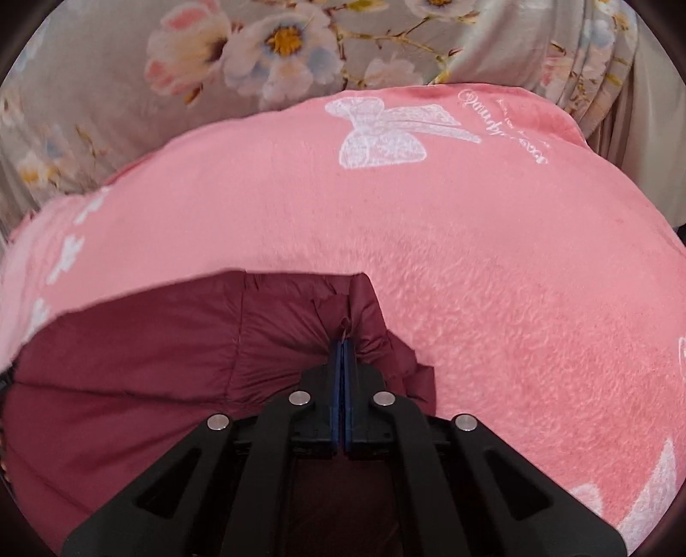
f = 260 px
The range from the camera to pixel (460, 276) is 0.169 meters.
Between pixel (422, 171) and pixel (321, 63), the one that comes first in depth is pixel (422, 171).
From where the picture was taken, pixel (375, 149) is about 0.295 meters away.
From the lens, pixel (252, 241) is about 0.219 meters away.
The segment joining pixel (249, 161) and pixel (252, 130) has a length of 0.113 meters.
